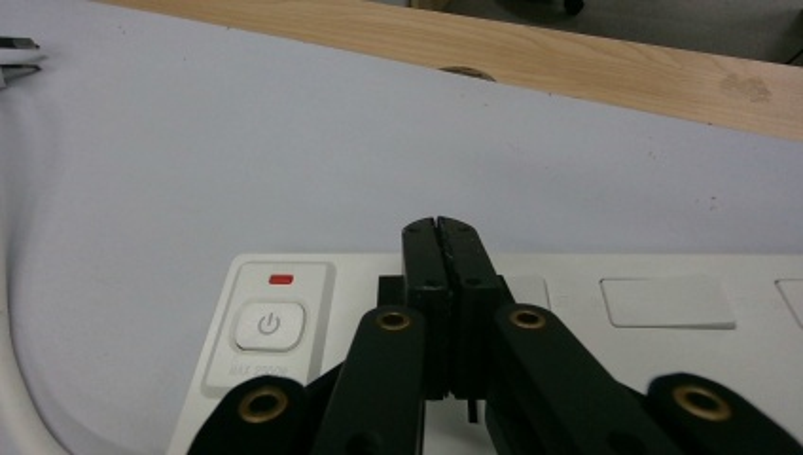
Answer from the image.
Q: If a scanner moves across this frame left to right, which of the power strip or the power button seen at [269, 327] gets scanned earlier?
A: the power button
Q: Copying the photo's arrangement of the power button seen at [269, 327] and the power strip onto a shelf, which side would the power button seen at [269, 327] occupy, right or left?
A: left
